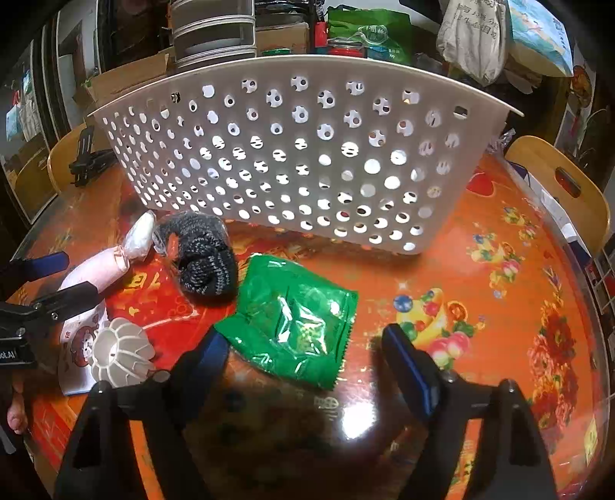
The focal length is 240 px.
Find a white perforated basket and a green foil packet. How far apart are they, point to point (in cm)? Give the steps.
White perforated basket: at (308, 154), depth ≈ 10.7 cm
Green foil packet: at (296, 327), depth ≈ 11.7 cm
Offset in the image plane ≈ 8.6 cm
Depth offset = 11.7 - 10.7 = 1.0 cm
Distance = √(offset in the image plane² + depth offset²) = √(8.6² + 1.0²) = 8.7 cm
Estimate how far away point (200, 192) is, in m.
0.15
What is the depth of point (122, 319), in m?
0.10
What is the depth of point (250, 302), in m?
0.12
